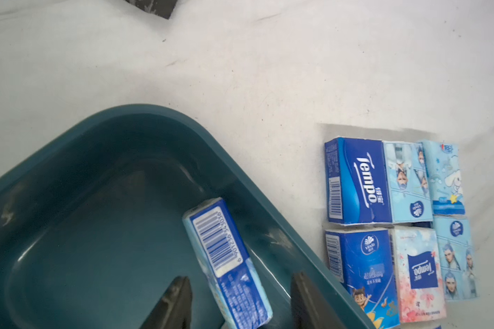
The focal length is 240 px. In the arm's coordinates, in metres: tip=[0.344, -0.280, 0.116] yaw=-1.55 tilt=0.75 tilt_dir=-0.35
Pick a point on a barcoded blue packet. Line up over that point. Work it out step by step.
Barcoded blue packet: at (225, 259)
Where the gripper would land: (206, 257)
Offset right in the image ≈ 0.011 m
Offset up in the image ≈ -0.001 m
Image right, in the arm's axes = (cos(yaw), sin(yaw)) = (cos(-1.55), sin(-1.55)) = (0.021, -1.000)
Image up, in the arm's axes = (-sin(yaw), cos(yaw)) = (1.000, 0.021)
Move = offset right × image right + offset up × image up = 0.011 × (0.021, -1.000) + (-0.001) × (1.000, 0.021) = (-0.001, -0.011) m
Target = tip + move = (0.344, -0.280) + (-0.001, -0.011) = (0.343, -0.291) m
Distance to move = √((-0.001)² + (-0.011)²) = 0.011 m
Lined up to begin with (within 0.02 m)? 0.011 < 0.02, so yes
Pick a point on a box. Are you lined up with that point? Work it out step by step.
Box: at (140, 110)
Where the gripper would land: (206, 257)
Offset right in the image ≈ -0.042 m
Offset up in the image ≈ 0.077 m
Image right, in the arm's axes = (cos(yaw), sin(yaw)) = (cos(-1.55), sin(-1.55)) = (0.021, -1.000)
Image up, in the arm's axes = (-sin(yaw), cos(yaw)) = (1.000, 0.021)
Move = offset right × image right + offset up × image up = -0.042 × (0.021, -1.000) + 0.077 × (1.000, 0.021) = (0.076, 0.044) m
Target = tip + move = (0.344, -0.280) + (0.076, 0.044) = (0.420, -0.236) m
Distance to move = √(0.076² + 0.044²) = 0.088 m
Lined up (within 0.02 m)? 0.088 ≥ 0.02, so no
